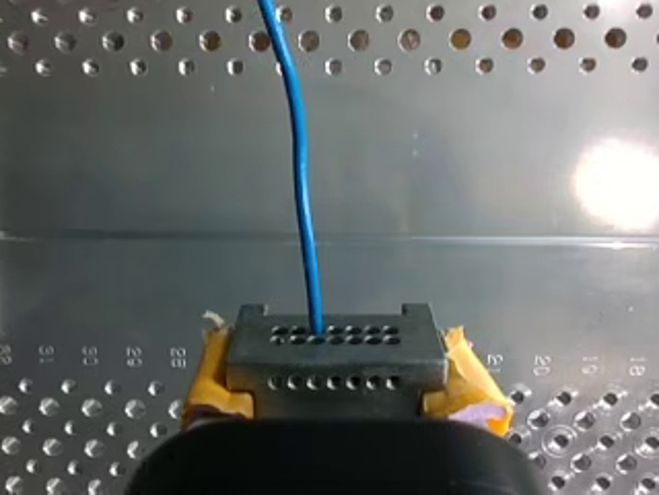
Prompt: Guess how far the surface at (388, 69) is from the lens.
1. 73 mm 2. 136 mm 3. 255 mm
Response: 3. 255 mm

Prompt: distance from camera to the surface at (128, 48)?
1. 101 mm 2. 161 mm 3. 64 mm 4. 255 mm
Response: 4. 255 mm

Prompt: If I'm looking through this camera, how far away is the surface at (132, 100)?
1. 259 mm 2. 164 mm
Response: 1. 259 mm

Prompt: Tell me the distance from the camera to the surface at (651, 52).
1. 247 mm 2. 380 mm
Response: 1. 247 mm

